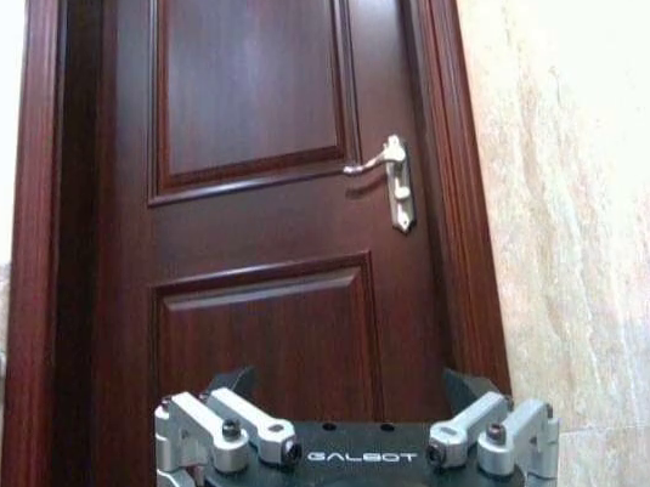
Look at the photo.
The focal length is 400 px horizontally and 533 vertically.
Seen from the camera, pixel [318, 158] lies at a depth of 81.1 cm.
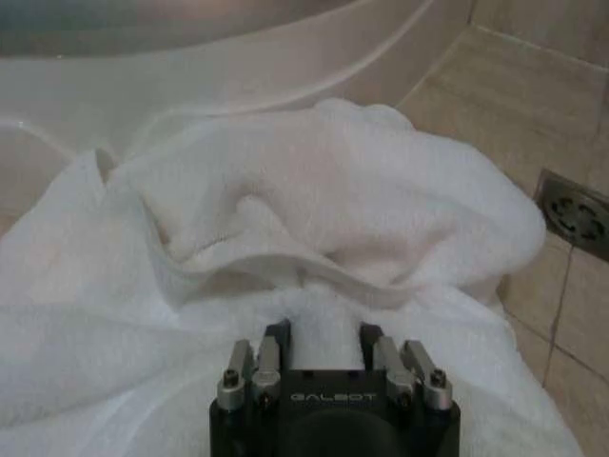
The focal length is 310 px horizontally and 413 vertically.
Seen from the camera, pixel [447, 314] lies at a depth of 20.4 cm.
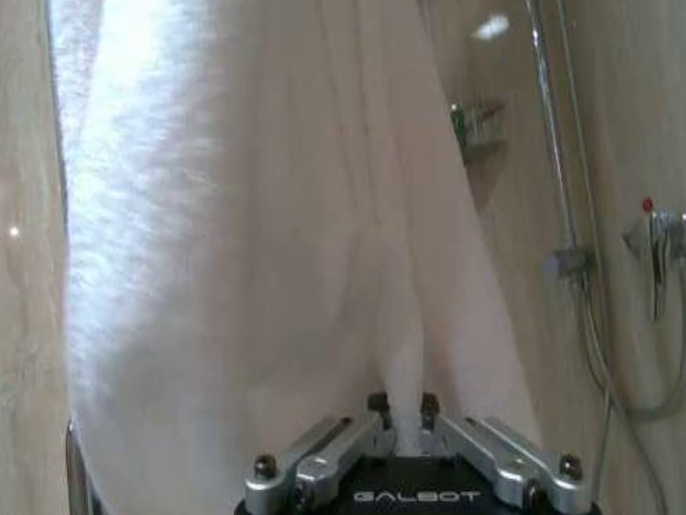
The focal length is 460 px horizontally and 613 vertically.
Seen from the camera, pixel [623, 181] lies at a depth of 64.7 cm.
